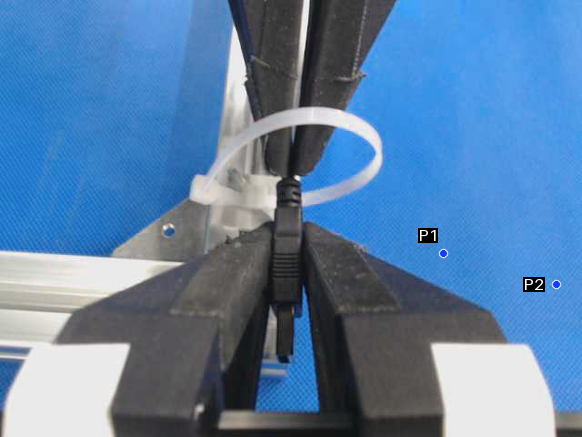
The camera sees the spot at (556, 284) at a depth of 214 millimetres.
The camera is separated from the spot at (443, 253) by 217 millimetres.
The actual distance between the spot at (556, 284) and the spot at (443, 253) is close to 43 millimetres.
